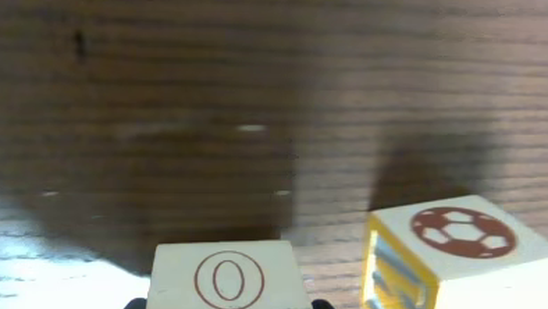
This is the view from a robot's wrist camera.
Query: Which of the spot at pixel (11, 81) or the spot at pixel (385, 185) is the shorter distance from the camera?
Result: spot at pixel (11, 81)
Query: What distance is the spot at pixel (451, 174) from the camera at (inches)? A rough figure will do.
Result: 5
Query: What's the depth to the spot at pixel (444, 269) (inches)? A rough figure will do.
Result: 4
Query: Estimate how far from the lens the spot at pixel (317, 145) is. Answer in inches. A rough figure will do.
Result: 4
